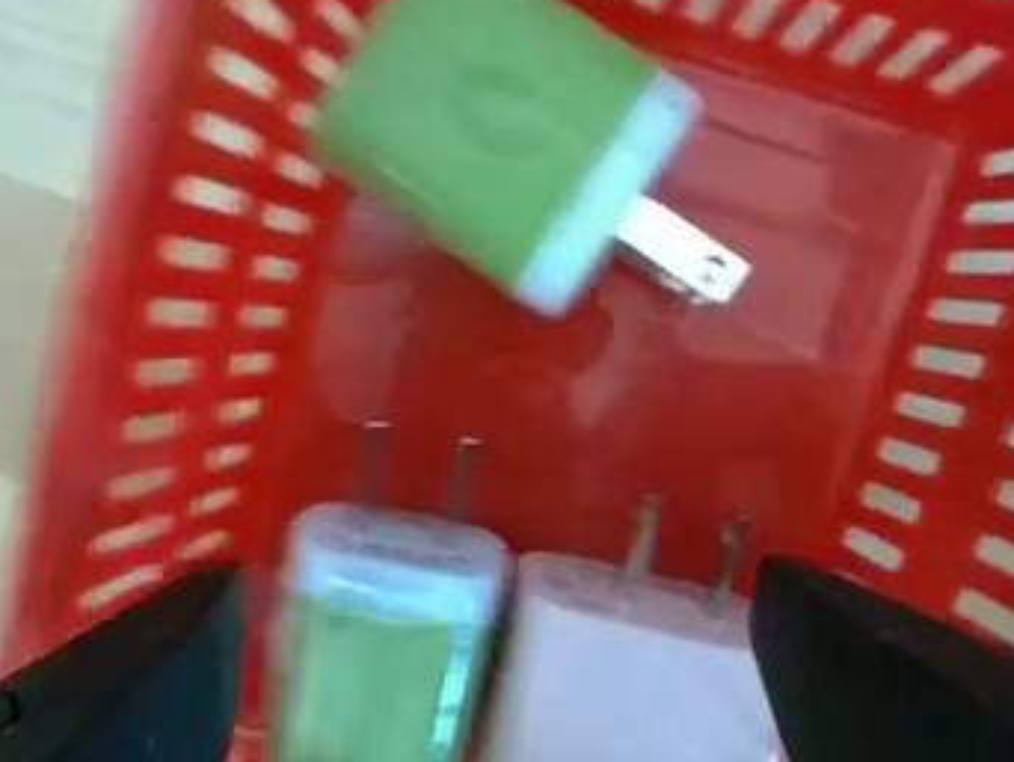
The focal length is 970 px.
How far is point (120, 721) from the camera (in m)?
0.07
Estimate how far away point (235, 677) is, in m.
0.10
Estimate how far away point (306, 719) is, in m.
0.13
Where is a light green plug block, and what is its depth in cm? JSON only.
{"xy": [496, 114], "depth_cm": 11.0}
